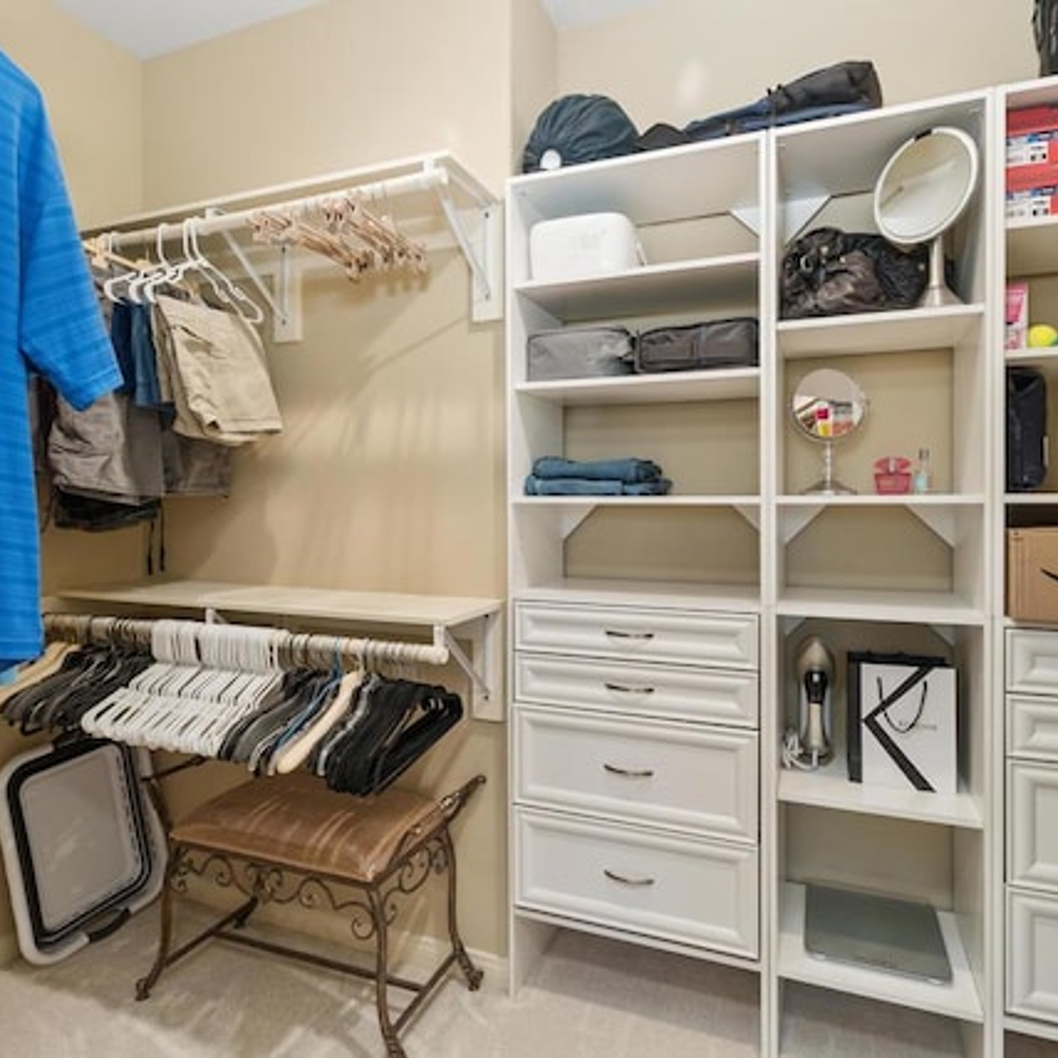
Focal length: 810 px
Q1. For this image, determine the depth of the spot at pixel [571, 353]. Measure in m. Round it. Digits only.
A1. 2.34

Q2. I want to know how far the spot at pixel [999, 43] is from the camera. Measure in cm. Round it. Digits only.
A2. 229

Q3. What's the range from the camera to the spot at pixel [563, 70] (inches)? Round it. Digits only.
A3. 109

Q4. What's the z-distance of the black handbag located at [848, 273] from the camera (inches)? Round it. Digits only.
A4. 82

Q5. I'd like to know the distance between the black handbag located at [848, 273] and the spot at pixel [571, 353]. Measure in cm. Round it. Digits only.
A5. 76

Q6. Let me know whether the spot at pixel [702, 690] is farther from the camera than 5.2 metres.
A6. No

